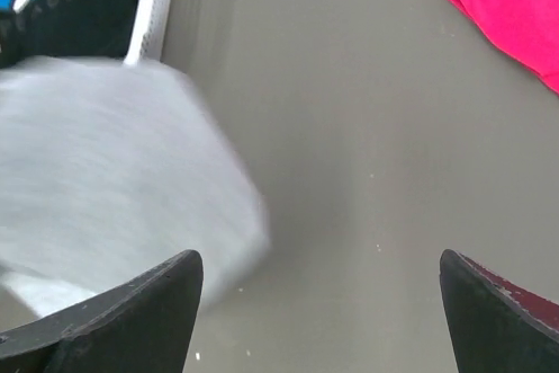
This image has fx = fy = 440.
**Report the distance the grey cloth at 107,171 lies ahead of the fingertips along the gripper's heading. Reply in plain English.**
Along the tool axis, the grey cloth at 107,171 sits beyond the tool tip by 10.1 cm.

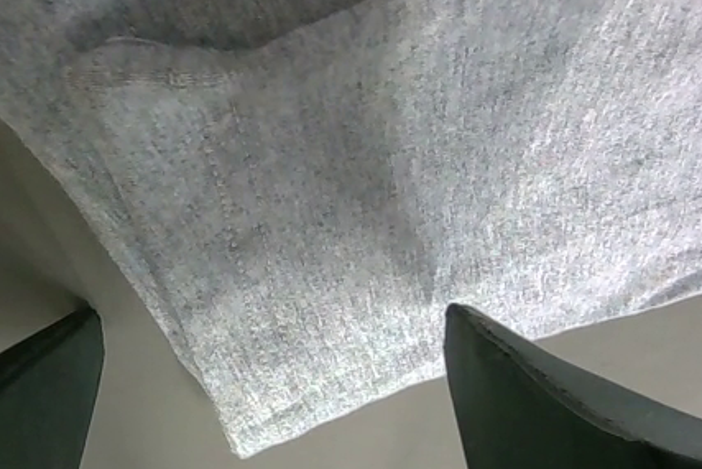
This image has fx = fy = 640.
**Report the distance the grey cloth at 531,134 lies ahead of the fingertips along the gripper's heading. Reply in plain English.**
Along the tool axis, the grey cloth at 531,134 sits beyond the tool tip by 1.4 cm.

